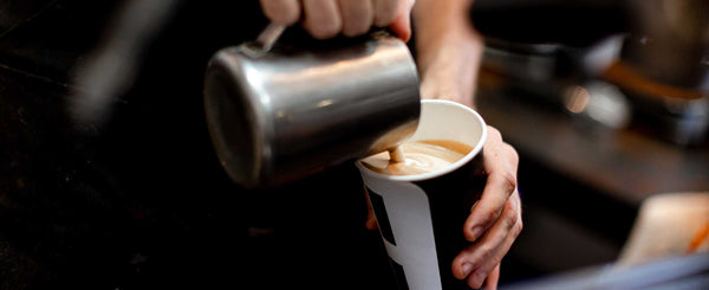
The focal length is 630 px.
Estimate the real-world distance between the stainless steel milk pitcher at (306, 105) and the paper cup rim at (447, 168).
=> 9.2 cm
How much jaw opening does the stainless steel milk pitcher require?
=> 7.7 cm
